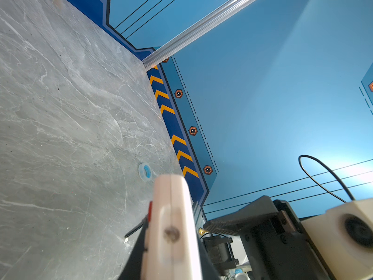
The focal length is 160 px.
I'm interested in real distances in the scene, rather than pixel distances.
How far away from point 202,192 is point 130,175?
50.9cm

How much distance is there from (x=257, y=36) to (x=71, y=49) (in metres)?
0.732

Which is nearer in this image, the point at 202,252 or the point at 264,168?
the point at 202,252

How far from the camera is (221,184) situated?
79.6cm

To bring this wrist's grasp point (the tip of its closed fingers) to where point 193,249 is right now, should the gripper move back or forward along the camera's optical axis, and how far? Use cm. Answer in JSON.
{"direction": "back", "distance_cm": 4.7}

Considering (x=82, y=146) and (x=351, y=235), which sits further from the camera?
(x=82, y=146)

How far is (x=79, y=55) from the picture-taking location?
0.356 metres

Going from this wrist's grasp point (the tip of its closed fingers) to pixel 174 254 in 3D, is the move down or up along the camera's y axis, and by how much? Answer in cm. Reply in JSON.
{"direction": "up", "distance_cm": 1.9}

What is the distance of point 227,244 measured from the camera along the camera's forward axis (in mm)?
449

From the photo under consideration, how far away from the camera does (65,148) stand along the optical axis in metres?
0.249

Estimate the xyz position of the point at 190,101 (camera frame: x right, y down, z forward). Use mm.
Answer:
(14, -184, 810)

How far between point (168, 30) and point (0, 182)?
2.512ft

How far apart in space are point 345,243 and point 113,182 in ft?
1.110

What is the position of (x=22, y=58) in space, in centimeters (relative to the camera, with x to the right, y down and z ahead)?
(-27.1, -12.6, 22.7)

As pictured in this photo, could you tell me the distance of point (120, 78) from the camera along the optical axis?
509mm

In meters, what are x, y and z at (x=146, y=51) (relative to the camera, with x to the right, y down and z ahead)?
(-0.208, -0.420, 0.768)

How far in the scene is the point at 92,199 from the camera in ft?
0.876

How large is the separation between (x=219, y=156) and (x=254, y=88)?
0.329 metres

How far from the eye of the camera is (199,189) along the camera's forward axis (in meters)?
0.816

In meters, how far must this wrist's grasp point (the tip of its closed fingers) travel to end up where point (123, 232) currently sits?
0.276

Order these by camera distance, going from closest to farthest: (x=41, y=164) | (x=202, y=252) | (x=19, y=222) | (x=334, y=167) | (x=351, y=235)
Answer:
1. (x=202, y=252)
2. (x=351, y=235)
3. (x=19, y=222)
4. (x=41, y=164)
5. (x=334, y=167)

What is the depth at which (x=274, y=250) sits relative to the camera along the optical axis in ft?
0.606

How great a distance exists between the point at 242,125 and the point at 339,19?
1.631 feet

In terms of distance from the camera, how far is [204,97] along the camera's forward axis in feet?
2.601

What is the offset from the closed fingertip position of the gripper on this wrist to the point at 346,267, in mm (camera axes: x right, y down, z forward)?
(140, 47, 51)

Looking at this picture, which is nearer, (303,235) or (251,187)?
(303,235)

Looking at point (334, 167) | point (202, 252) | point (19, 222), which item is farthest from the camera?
point (334, 167)
